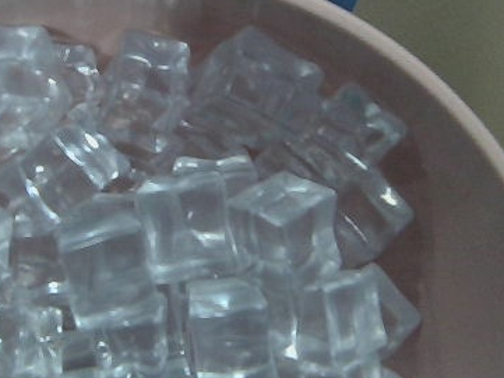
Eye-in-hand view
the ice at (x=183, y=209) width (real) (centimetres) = 2.1
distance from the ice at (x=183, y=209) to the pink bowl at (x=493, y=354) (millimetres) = 84
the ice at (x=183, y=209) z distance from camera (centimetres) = 16.7
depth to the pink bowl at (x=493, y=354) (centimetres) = 15.8
